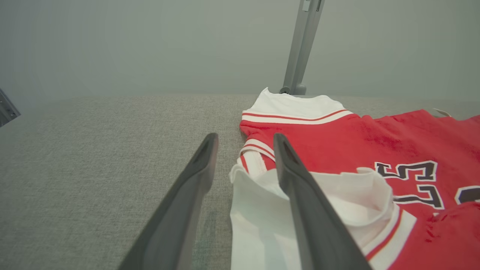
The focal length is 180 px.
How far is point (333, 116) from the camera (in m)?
0.26
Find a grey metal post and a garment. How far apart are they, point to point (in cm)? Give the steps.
Grey metal post: at (302, 45), depth ≈ 56.2 cm
Garment: at (337, 135), depth ≈ 22.9 cm
Difference across the image ≈ 27.2 cm
Depth difference = 56.2 - 22.9 = 33.3 cm
Total distance = √(difference across the image² + depth difference²) = √(27.2² + 33.3²) = 43.0 cm
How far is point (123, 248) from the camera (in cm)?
12.7
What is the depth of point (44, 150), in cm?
19.6
